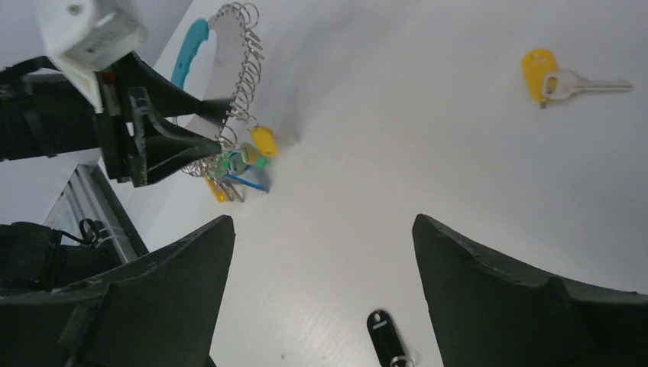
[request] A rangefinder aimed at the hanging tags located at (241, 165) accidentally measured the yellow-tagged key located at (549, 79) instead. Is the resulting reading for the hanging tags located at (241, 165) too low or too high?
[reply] Too low.
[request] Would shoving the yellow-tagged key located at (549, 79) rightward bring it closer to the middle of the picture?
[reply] No.
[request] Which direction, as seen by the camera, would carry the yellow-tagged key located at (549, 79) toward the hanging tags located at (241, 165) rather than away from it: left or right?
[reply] Left.
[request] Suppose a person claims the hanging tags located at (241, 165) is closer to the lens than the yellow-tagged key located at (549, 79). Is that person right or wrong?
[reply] Wrong.
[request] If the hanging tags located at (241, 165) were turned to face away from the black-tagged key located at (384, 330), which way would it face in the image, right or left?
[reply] Left.
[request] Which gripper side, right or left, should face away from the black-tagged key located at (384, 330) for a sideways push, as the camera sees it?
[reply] Left.
